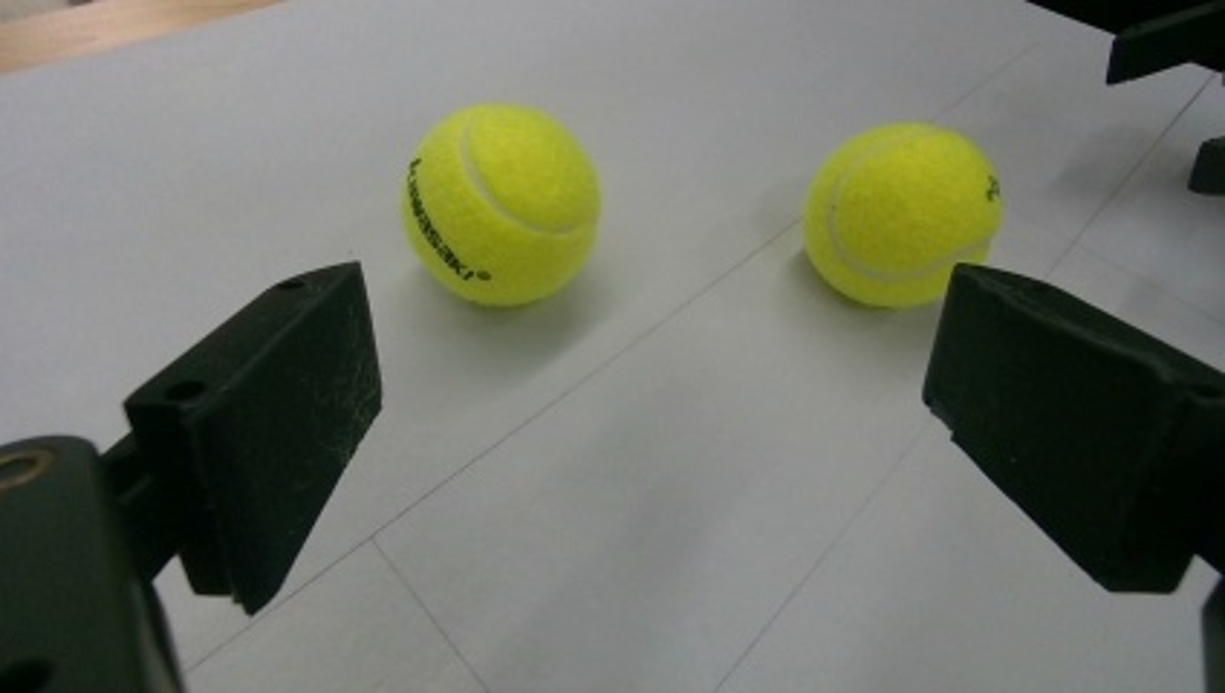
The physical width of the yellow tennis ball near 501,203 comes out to 62 mm.
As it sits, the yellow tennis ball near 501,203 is 63 mm tall.
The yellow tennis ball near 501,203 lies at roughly 183 mm from the camera.
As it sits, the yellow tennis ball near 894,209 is 63 mm tall.
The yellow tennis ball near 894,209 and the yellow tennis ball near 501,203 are 125 mm apart.
